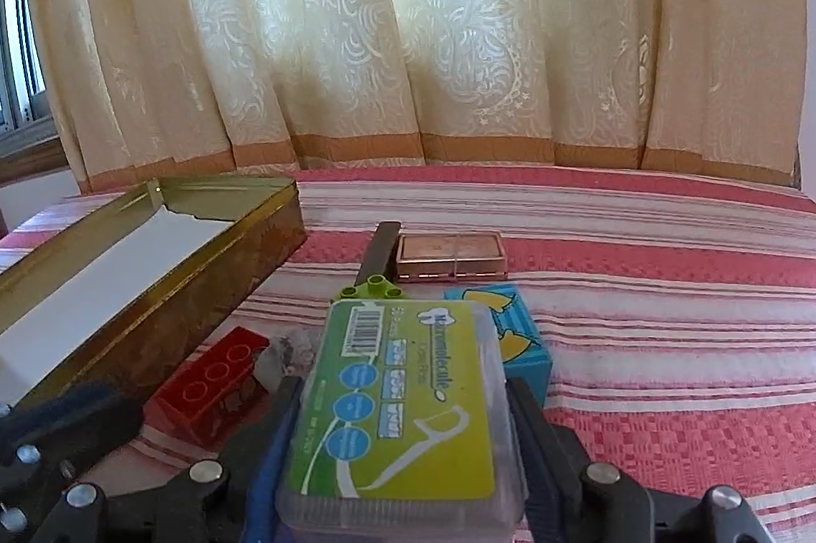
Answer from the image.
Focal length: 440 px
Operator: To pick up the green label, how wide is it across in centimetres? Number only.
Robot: 4.3
